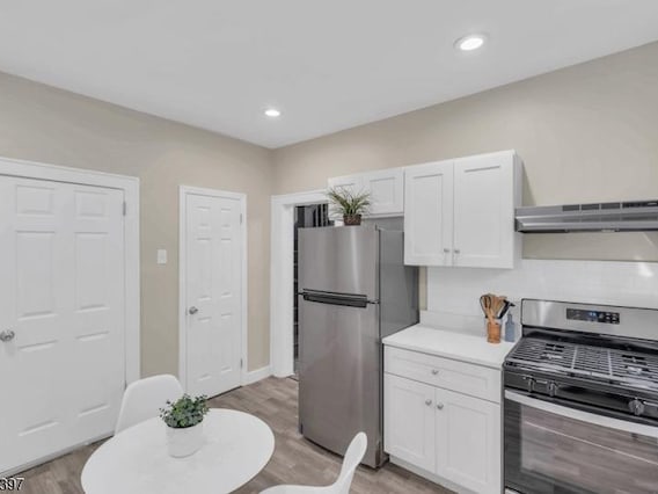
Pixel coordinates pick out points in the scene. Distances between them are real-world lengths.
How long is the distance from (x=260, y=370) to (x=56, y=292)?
7.19ft

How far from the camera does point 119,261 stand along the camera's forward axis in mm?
2876

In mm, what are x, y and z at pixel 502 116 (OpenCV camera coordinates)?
(1267, -952, 2507)

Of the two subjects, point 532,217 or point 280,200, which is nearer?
point 532,217

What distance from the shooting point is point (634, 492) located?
1.56m

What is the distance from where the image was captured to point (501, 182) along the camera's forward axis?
223cm

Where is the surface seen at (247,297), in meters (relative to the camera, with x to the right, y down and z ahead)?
(-0.91, 0.56, 3.87)

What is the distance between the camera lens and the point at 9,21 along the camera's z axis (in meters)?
1.84

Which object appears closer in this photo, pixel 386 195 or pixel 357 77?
pixel 357 77

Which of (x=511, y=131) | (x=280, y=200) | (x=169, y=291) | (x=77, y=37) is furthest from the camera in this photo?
(x=280, y=200)

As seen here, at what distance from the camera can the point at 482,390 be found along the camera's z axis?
2012mm

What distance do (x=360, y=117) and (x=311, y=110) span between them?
0.47 metres

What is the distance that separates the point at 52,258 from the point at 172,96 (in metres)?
1.49

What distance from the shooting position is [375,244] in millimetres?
2407

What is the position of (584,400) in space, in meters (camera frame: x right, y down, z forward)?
(1.24, 0.75, 1.67)

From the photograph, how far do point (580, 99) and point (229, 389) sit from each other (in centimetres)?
394

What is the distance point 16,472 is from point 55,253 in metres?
1.51

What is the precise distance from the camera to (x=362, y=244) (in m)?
2.46

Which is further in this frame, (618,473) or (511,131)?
(511,131)

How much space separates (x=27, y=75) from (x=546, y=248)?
148 inches

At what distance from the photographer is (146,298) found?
3066 millimetres

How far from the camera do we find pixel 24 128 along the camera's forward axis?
2427mm

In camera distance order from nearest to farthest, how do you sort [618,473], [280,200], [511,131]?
[618,473], [511,131], [280,200]
